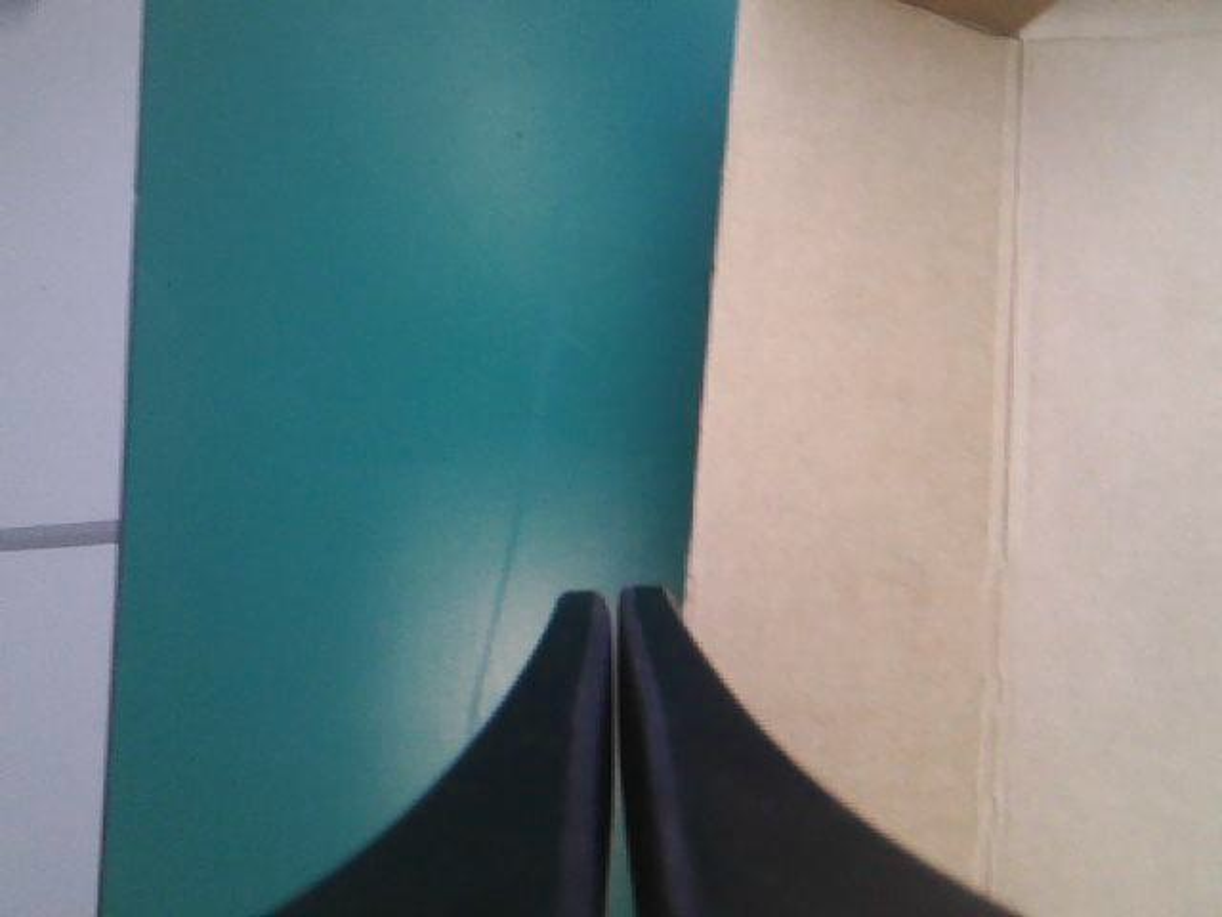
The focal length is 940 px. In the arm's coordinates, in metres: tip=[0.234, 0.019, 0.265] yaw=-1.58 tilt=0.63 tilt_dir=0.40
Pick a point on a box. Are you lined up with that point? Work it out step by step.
Box: at (860, 383)
Spot straight below the gripper: (762, 631)
Gap right in the image ≈ 0.031 m
Gap up in the image ≈ 0.069 m
Image right, in the arm's axes = (cos(yaw), sin(yaw)) = (cos(-1.58), sin(-1.58)) = (-0.009, -1.000)
Image up, in the arm's axes = (-sin(yaw), cos(yaw)) = (1.000, -0.009)
Move = gap right * image right + gap up * image up = 0.031 * (-0.009, -1.000) + 0.069 * (1.000, -0.009) = (0.069, -0.032) m
New position = tip + move = (0.234, 0.019) + (0.069, -0.032) = (0.303, -0.013) m
Length of the move = sqrt(0.069^2 + (-0.032)^2) = 0.076 m
Lined up (within 0.02 m)? 0.076 >= 0.02, so no
